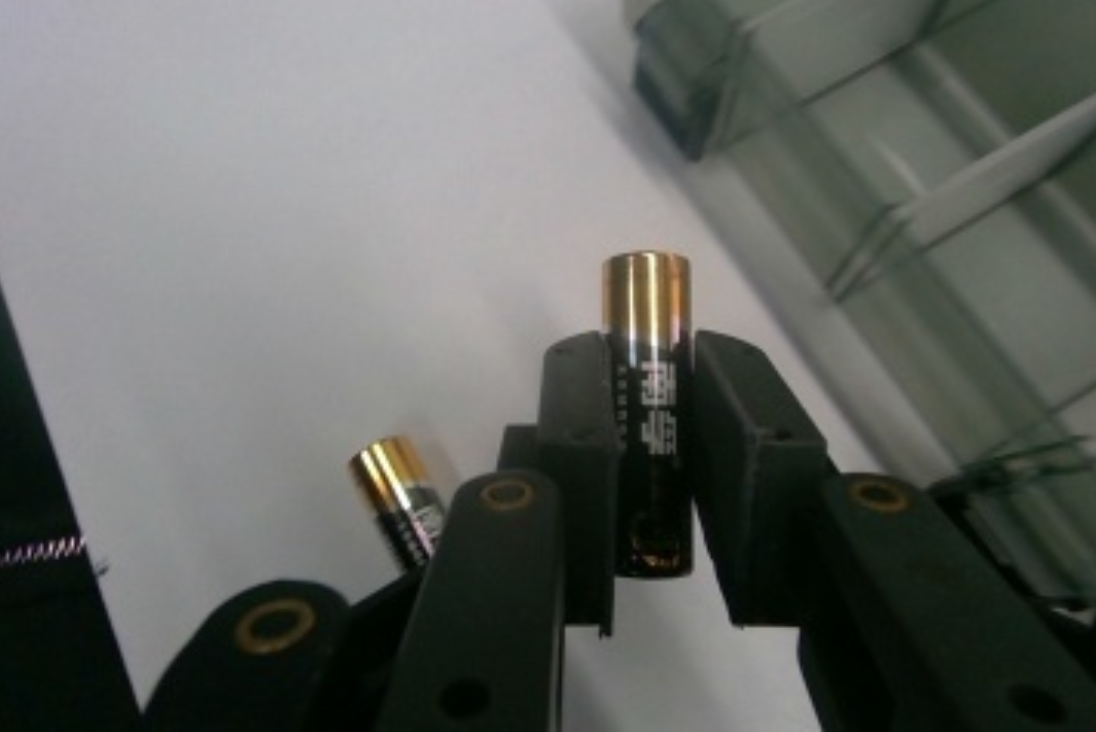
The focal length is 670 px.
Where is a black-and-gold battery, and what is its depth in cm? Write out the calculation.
Position in the image: (646, 276)
Edges: (646, 251), (646, 576)
Size in pixels = 576 - 251 = 325 px
True size ≈ 4.7 cm
Distance from the camera = focal length × true size / size in pixels = 670 × 4.7 / 325 = 9.7 cm
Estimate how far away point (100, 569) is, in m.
0.15
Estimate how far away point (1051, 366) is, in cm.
14.9
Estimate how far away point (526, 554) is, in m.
0.06
